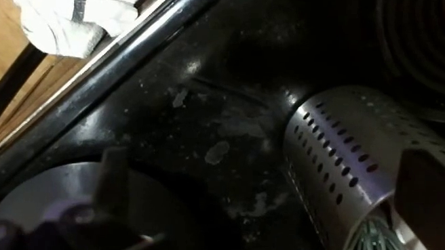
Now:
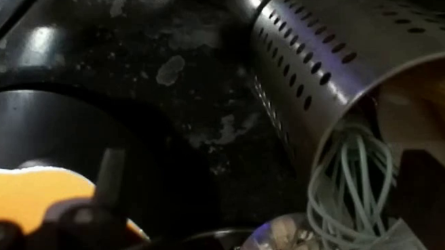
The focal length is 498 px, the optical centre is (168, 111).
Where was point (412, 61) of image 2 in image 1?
hidden
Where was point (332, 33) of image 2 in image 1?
[357, 144]
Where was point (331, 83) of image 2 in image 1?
[359, 186]
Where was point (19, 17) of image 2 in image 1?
[99, 102]
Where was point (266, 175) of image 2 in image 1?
[290, 246]
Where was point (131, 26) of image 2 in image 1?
[188, 115]
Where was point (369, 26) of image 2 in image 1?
[386, 143]
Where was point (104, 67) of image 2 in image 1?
[163, 146]
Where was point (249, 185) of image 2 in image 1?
out of view
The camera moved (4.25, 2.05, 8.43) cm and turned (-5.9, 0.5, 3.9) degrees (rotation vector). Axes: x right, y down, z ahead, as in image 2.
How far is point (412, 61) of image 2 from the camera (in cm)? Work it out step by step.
In image 1: hidden, so can't triangulate
Depth ≈ 21.0 cm
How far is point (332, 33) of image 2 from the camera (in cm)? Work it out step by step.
In image 1: (357, 144)
Lens distortion: small
With the camera's turn undone = (357, 144) rotated by (5.9, -0.5, -3.9) degrees = (352, 80)
Parallax in y = 80 − 33 = 47 px
Pixels from centre = 80 − 111 = -31 px
Depth = (focal length × move down − pixels from centre × move ahead) / parallax = (498 × 2.05 − (-31) × 8.43) / 47 = (1020.9 − (-261.33)) / 47 = 1282.23 / 47 = 27.3 cm
